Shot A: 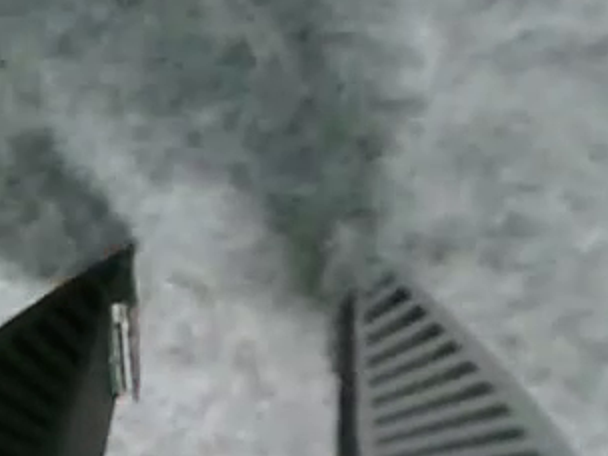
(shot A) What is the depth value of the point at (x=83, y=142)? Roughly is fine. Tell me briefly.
The point at (x=83, y=142) sits about 11 cm away.
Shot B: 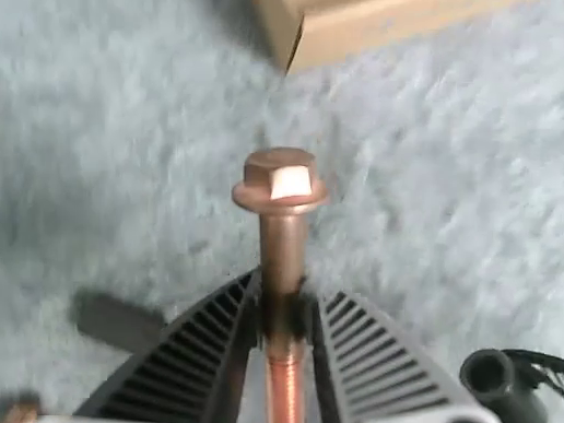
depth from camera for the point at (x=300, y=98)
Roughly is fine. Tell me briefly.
About 24 cm.
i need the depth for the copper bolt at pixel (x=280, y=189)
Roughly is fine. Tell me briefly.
About 11 cm.
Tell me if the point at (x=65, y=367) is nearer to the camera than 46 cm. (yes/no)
Yes.
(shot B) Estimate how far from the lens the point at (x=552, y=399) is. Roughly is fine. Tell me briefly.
It's about 24 cm away.
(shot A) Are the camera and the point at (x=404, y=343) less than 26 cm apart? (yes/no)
Yes.
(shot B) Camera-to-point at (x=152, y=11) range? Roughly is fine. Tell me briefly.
I'd say 24 cm.
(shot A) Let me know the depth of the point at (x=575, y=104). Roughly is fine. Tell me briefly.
About 12 cm.
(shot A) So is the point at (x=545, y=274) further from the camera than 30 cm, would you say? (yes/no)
No.
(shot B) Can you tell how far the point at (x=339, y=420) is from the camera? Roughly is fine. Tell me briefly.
It's roughly 8 cm from the lens.
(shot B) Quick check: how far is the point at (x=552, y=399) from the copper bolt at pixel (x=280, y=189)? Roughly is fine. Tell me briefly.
~21 cm
